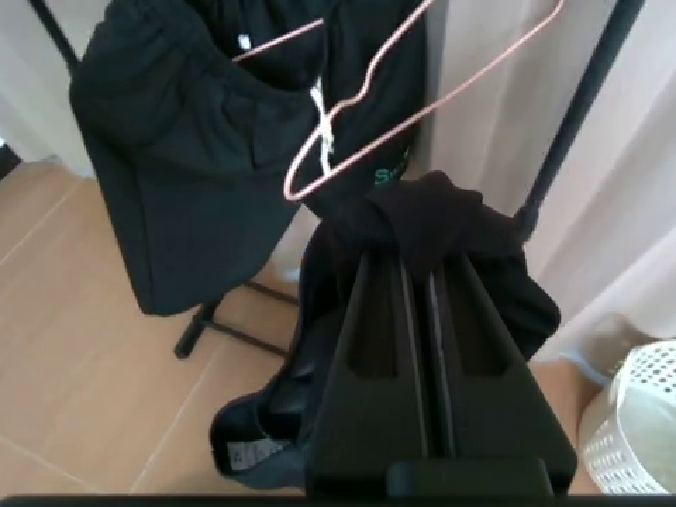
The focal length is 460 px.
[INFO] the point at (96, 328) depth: 4.8 feet.
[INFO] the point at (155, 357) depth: 4.6 feet.
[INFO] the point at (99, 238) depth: 5.4 feet.
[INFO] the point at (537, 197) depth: 1.6 feet.
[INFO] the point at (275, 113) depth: 1.9 feet.
